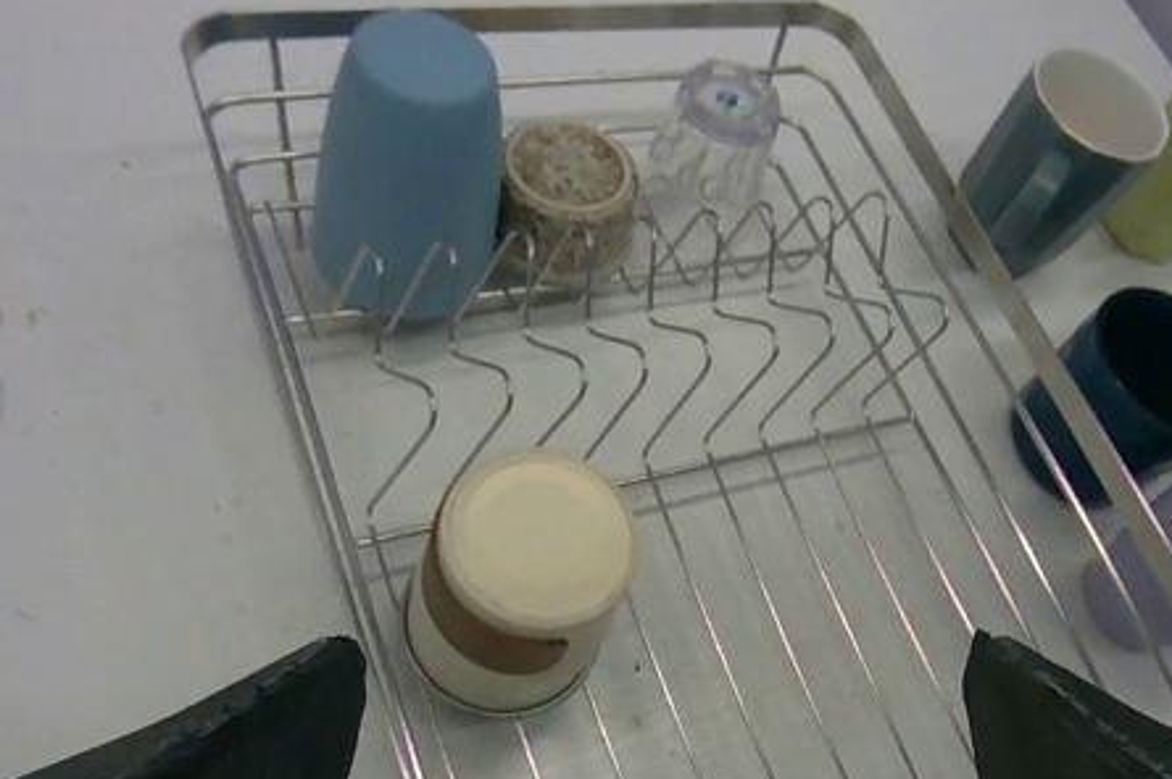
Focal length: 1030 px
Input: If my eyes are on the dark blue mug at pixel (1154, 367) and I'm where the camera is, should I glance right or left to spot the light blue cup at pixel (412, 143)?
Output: left
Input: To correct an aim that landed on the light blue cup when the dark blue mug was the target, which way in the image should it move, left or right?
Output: right
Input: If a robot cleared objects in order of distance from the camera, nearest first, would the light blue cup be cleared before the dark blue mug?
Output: yes
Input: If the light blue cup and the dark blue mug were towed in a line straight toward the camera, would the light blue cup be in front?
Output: yes
